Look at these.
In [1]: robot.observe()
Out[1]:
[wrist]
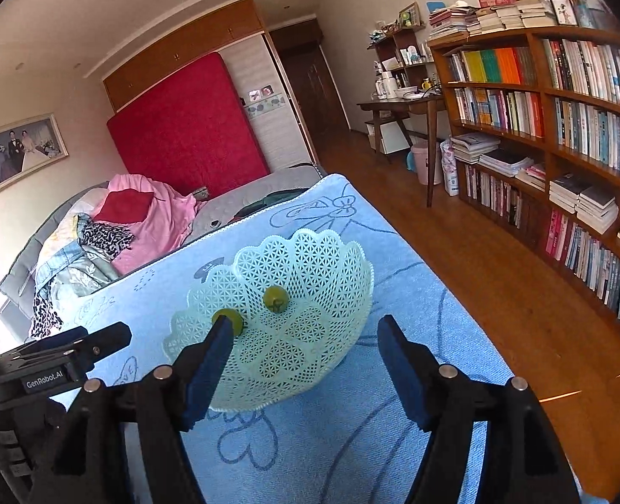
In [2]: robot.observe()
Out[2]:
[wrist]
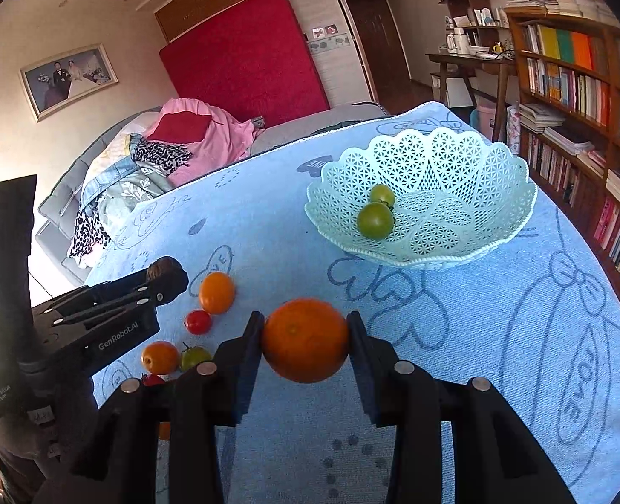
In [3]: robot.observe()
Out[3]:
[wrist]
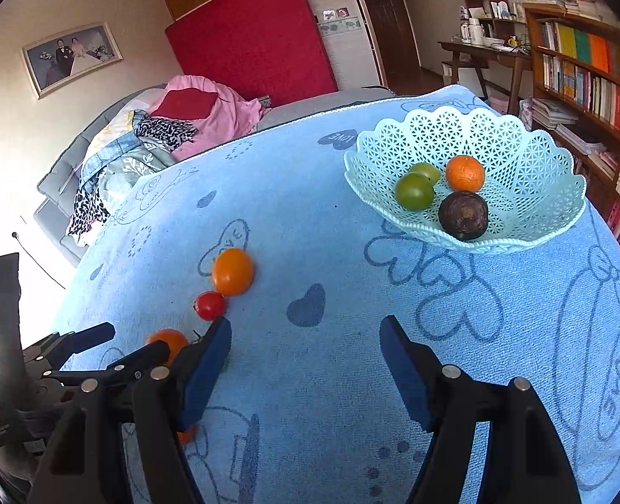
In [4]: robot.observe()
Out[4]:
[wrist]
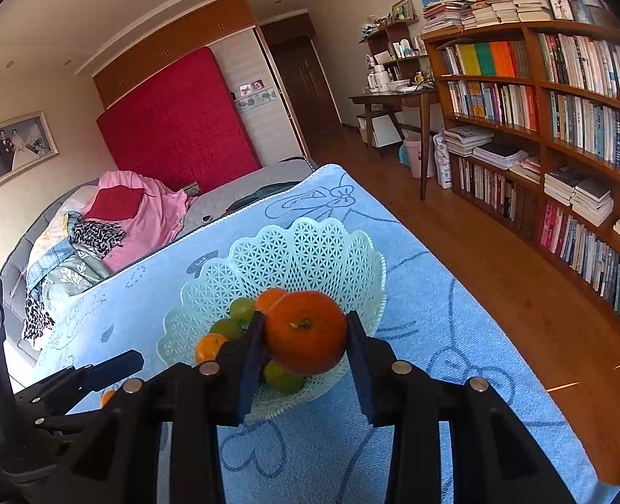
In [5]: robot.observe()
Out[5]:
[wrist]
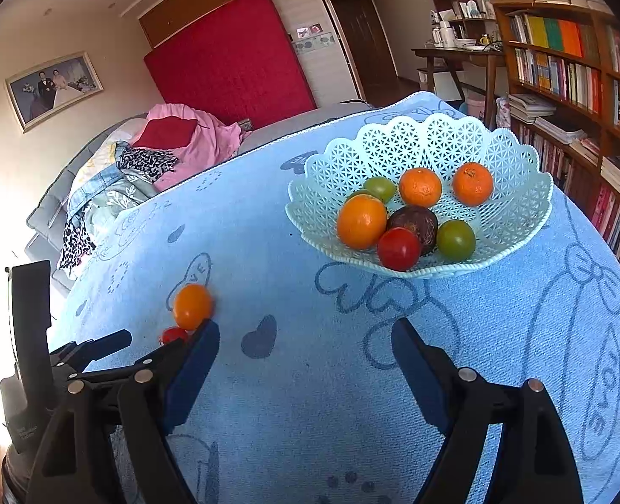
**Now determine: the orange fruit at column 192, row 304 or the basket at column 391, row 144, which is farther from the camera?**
The basket

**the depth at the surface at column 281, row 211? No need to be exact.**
31 centimetres

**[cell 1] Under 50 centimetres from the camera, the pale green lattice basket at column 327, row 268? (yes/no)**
Yes

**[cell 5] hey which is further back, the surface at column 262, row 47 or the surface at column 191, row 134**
The surface at column 262, row 47

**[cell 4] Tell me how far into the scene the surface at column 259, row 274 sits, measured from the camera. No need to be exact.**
30 centimetres

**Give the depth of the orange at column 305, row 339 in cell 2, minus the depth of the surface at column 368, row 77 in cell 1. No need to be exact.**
-279 centimetres

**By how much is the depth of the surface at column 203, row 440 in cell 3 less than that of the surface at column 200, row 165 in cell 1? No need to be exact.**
270 centimetres

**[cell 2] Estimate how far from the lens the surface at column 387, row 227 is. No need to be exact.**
23 centimetres

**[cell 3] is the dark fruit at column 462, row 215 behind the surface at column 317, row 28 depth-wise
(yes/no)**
No

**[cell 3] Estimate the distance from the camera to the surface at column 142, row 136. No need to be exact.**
106 centimetres

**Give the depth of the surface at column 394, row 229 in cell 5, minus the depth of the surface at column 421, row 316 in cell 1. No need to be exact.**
-6 centimetres

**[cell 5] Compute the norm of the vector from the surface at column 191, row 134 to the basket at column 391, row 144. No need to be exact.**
181 centimetres

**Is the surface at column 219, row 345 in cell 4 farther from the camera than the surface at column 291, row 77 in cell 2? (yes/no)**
No

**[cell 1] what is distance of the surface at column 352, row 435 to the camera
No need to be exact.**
16 centimetres

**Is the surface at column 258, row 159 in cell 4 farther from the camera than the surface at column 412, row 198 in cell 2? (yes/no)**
Yes

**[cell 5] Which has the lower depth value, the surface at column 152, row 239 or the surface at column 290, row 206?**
The surface at column 290, row 206

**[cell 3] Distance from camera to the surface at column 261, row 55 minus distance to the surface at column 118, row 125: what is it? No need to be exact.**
124 centimetres

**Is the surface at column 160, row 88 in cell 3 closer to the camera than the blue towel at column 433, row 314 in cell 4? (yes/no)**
No

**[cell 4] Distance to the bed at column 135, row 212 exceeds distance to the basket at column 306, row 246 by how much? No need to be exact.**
124 centimetres

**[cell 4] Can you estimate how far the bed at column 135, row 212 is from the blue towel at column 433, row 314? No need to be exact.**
190 centimetres

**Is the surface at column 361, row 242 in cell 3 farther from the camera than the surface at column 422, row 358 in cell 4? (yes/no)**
Yes

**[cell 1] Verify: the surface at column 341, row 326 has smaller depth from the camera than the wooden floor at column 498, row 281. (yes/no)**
Yes

